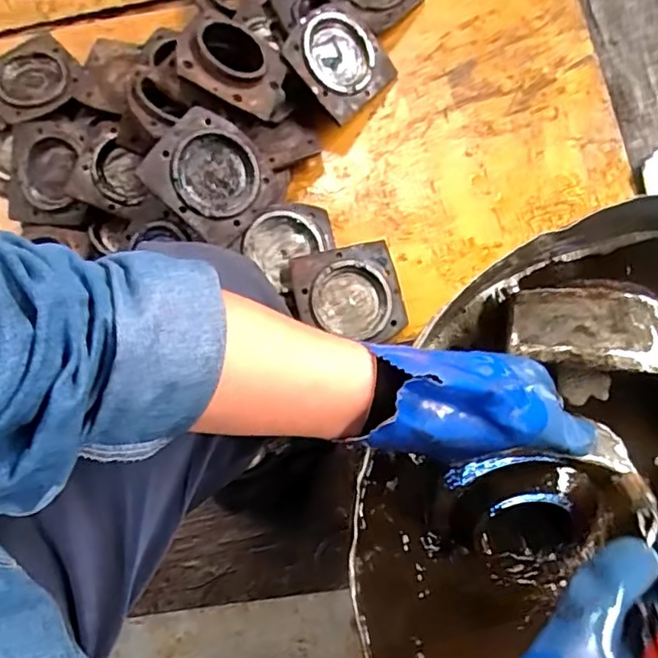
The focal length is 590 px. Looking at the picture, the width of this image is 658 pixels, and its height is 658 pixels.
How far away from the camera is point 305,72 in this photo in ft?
3.563

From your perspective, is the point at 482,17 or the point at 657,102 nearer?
the point at 657,102

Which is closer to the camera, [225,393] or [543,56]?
[225,393]

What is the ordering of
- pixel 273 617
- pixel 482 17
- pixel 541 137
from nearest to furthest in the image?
pixel 273 617 < pixel 541 137 < pixel 482 17

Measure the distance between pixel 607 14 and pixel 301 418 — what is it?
1.102m

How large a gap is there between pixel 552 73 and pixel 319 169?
43.9 cm

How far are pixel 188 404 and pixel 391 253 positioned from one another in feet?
2.281

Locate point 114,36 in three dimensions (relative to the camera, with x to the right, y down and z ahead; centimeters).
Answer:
(-46.2, -61.6, 138.1)

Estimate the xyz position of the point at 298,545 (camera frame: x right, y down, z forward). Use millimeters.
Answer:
(-43, 312, 807)

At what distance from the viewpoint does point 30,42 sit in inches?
54.43

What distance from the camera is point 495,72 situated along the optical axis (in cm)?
111.1

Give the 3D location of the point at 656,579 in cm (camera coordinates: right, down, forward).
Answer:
(19.9, 15.3, 33.8)

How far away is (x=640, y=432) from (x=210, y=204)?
2.207ft

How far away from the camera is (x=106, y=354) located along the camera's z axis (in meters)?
0.288

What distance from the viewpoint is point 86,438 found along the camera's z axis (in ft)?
1.012

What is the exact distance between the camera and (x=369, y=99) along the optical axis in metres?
1.112

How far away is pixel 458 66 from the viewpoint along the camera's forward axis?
1130 mm

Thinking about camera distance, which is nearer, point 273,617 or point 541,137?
point 273,617

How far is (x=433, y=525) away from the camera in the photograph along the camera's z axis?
1.619ft

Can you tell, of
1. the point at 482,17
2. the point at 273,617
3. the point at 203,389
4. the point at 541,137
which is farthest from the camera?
the point at 482,17

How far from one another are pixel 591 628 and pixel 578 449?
14.4cm

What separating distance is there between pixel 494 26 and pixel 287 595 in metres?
1.045

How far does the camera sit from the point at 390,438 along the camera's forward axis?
358mm
